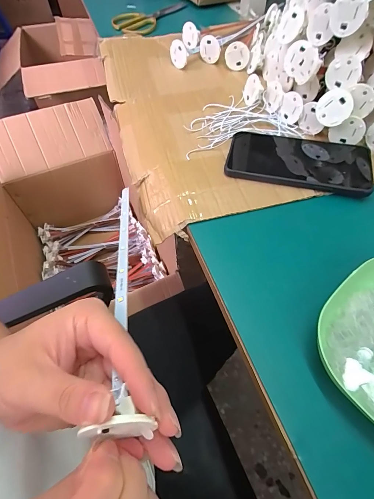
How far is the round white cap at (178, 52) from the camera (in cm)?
46.4
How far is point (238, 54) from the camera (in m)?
0.451
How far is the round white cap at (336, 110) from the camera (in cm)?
33.4
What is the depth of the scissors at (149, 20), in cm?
60.1
